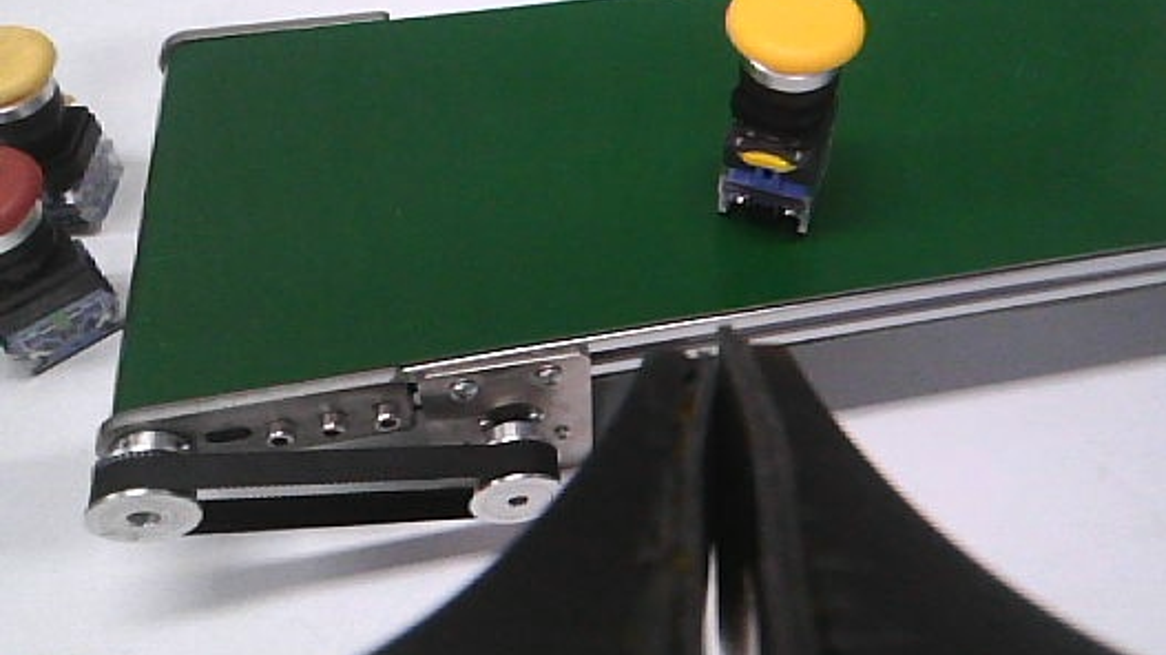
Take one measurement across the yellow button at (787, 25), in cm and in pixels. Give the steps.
True size ≈ 3.6 cm
Opposite edges: (726, 25), (863, 25)
Size in the image = 863 − 726 = 137 px
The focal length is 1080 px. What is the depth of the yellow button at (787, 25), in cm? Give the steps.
Depth = focal length × true size / size in the image = 1080 × 3.6 / 137 = 28.4 cm
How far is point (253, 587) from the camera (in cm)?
33.2
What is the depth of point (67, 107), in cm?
40.4
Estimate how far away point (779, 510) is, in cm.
8.3
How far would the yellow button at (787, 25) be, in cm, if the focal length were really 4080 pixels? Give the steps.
Depth = focal length × true size / size in the image = 4080 × 3.6 / 137 = 107.2 cm
